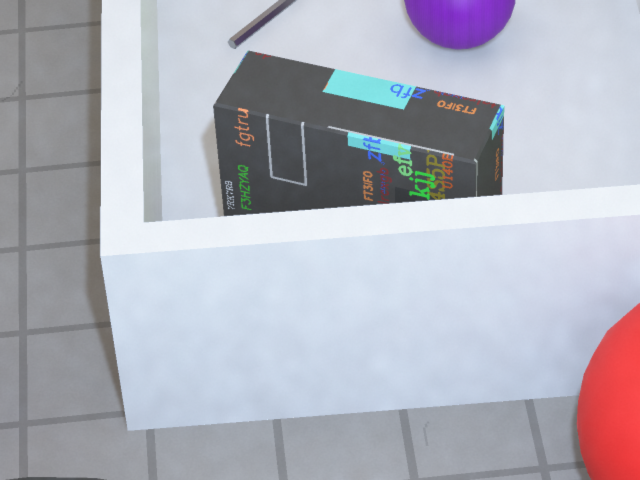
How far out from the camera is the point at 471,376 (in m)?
0.662

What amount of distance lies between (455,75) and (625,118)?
0.207 feet

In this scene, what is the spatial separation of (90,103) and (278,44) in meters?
0.072

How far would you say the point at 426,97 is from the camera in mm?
660

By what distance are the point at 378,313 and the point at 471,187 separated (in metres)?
0.046

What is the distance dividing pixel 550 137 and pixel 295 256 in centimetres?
16.1

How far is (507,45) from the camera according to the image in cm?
78.8

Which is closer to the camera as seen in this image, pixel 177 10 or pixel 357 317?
pixel 357 317

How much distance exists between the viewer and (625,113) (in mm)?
759

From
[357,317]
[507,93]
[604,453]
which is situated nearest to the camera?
[604,453]

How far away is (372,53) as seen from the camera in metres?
0.788

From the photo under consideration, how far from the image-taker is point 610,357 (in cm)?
60.0

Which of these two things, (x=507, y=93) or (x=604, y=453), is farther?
(x=507, y=93)

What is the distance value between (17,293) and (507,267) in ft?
0.568

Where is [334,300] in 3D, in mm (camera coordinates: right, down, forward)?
(4, 18, 635)

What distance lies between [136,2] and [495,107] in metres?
0.124

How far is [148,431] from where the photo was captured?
2.191 ft

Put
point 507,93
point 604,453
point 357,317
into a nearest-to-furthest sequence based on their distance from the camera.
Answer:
point 604,453
point 357,317
point 507,93

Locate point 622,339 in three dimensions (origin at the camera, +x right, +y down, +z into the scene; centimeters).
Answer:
(8.3, 2.7, 60.2)

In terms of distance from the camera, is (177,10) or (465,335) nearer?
(465,335)

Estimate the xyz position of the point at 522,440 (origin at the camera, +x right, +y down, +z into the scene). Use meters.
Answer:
(0.061, 0.060, 0.659)

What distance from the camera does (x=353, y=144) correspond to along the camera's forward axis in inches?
25.65

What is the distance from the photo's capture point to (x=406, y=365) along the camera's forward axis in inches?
25.85
